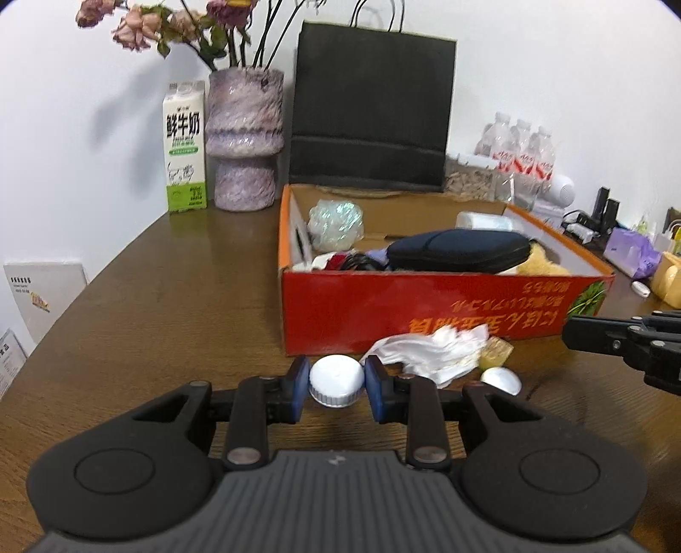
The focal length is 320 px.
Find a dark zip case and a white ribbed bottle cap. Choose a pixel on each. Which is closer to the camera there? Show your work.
Dark zip case: pixel (460, 251), depth ≈ 22.3 cm
White ribbed bottle cap: pixel (336, 380), depth ≈ 13.5 cm
Depths: 13.5 < 22.3
Closer to the camera: white ribbed bottle cap
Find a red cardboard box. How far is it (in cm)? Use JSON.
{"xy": [426, 311], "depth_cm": 21.7}
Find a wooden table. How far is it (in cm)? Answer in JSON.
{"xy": [170, 298], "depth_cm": 28.2}
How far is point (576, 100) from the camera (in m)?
0.516
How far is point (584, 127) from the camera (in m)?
0.552
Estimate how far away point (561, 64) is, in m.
0.472
